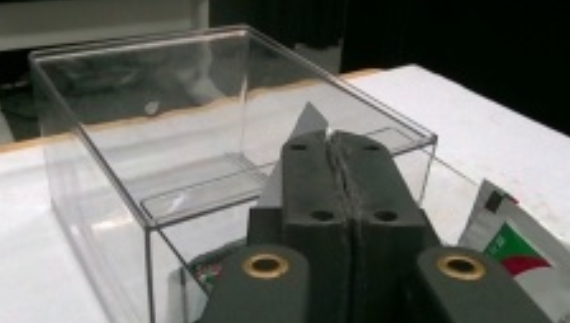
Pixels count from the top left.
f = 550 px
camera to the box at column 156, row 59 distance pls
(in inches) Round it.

The box at column 156, row 59 lies at roughly 14 inches from the camera.

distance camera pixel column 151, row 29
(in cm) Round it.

From the lens, pixel column 151, row 29 is about 193 centimeters away.

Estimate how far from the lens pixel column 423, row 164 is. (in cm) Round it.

Pixel column 423, row 164 lies at roughly 28 centimeters from the camera.

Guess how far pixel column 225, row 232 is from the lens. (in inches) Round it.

Pixel column 225, row 232 sits 9 inches from the camera.

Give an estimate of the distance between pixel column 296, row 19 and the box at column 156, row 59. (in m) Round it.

Measured in 3D, the distance from pixel column 296, row 19 to the box at column 156, row 59 is 2.14 meters.

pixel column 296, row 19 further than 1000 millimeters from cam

Yes

